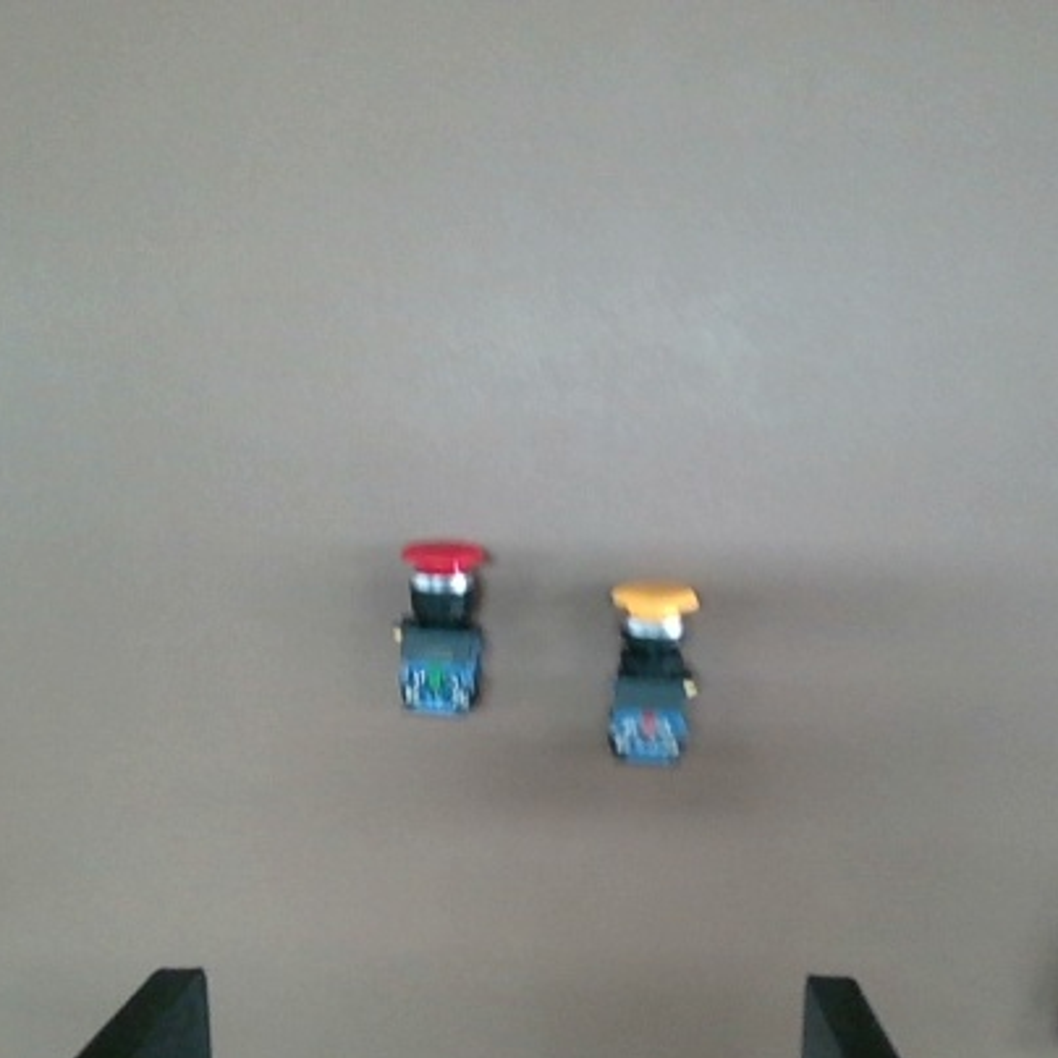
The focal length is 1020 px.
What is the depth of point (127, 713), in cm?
51.6
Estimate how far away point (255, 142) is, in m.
0.46
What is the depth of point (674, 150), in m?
0.45
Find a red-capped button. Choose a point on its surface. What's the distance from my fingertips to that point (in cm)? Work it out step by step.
Where the fingertips would meet: at (516, 1001), depth ≈ 16.4 cm
Red-capped button: at (433, 556), depth ≈ 46.3 cm
Ahead = object depth - fingertip depth = 46.3 - 16.4 = 29.9 cm
Right of the fingertips ≈ -5.7 cm
Down from the fingertips ≈ -9.4 cm
Straight-line distance = √(ahead² + right² + down²) = √(29.9² + (-5.7)² + (-9.4)²) = 31.9 cm
